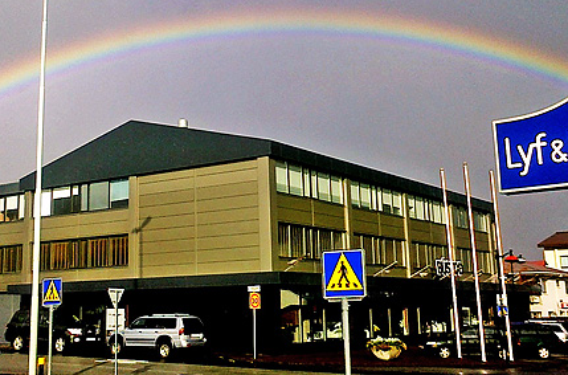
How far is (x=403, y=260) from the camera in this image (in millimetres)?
49341

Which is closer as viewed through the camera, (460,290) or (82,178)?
(82,178)

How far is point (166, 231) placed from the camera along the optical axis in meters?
40.1

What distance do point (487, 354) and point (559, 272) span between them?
50.9m

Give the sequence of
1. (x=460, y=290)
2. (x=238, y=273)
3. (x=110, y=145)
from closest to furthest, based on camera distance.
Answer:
(x=238, y=273)
(x=110, y=145)
(x=460, y=290)

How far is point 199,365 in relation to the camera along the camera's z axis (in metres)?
30.0

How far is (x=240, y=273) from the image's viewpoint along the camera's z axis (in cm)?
3653

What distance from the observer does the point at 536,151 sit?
3.91m

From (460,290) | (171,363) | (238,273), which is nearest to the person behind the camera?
(171,363)

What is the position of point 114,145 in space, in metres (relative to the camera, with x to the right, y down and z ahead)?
(-10.44, -2.61, 43.48)

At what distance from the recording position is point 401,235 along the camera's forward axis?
1947 inches

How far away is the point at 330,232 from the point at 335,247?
935 millimetres

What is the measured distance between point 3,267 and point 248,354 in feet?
69.6

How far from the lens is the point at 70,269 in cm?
4380

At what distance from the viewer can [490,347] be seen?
34998 mm

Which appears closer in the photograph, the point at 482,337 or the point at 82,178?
the point at 482,337

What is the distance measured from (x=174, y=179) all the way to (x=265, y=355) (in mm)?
11567

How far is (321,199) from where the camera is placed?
4141 cm

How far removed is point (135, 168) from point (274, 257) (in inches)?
437

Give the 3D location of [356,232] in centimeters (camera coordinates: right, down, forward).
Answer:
(447, 278, 4432)

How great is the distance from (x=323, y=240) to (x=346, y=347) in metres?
32.8

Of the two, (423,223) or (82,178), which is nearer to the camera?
(82,178)

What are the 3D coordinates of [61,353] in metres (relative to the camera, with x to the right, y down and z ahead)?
(-11.80, 8.79, 37.22)
